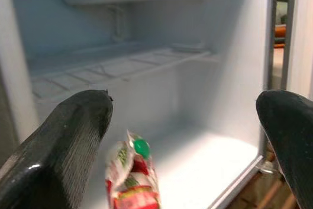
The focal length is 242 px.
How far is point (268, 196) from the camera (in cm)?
40.8
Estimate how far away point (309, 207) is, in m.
0.07
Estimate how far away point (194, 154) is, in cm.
45.1
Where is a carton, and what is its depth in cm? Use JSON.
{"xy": [132, 181], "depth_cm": 30.9}
